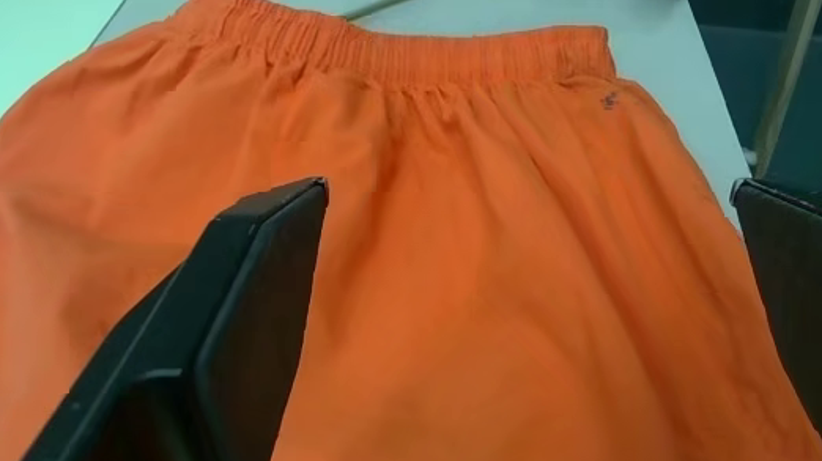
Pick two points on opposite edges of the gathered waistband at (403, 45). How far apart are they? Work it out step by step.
Physical size: about 23.0 cm
Endpoints: (167, 21), (614, 67)
Size in the image = sqrt((614 - 167)^2 + (67 - 21)^2) = 449 px
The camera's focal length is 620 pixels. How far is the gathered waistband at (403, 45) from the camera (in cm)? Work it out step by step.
Distance = focal length * physical size / size in the image = 620 * 23.0 / 449 = 31.8 cm
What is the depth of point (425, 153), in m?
0.27
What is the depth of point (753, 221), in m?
0.10
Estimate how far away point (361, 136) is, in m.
0.27
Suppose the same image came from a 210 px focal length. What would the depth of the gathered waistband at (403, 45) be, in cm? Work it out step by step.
Distance = focal length * physical size / size in the image = 210 * 23.0 / 449 = 10.8 cm
